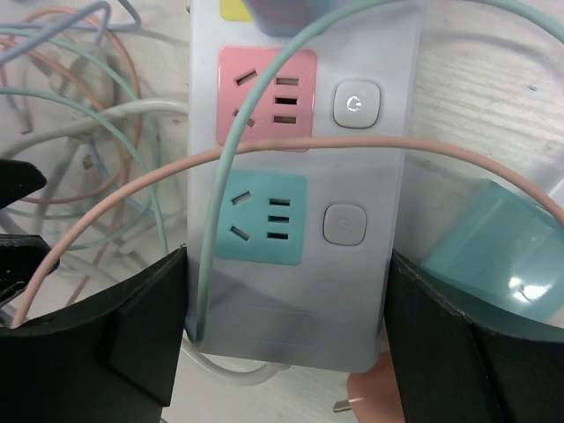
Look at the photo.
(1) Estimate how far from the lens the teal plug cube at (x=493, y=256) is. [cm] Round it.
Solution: 12 cm.
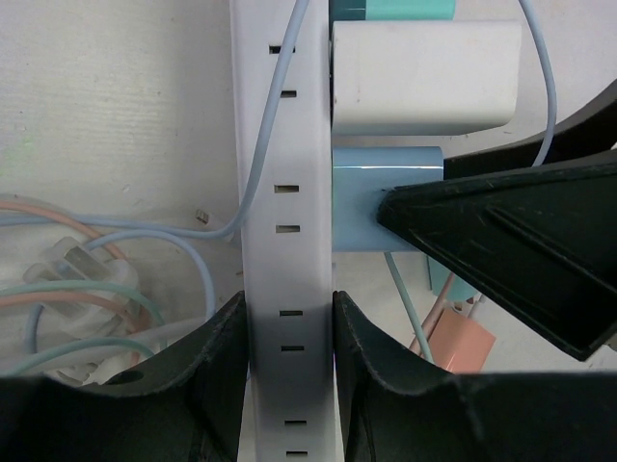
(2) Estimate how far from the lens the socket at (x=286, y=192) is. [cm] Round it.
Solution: 12 cm.
